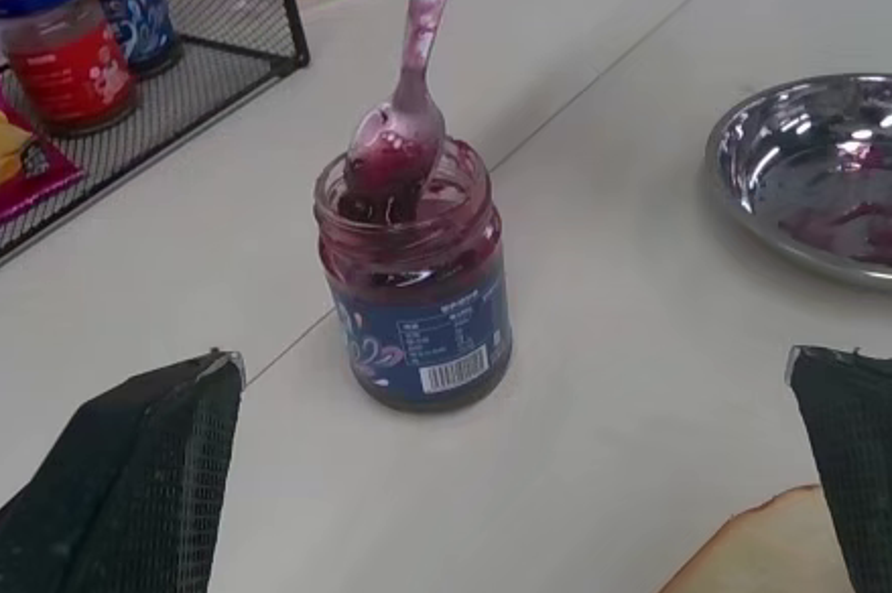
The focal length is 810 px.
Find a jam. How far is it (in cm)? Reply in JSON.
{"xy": [419, 291], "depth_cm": 23.2}
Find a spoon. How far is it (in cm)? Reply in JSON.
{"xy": [397, 145], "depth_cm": 23.1}
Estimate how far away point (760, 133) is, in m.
0.339
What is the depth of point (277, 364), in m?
0.297
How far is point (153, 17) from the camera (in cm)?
46.6
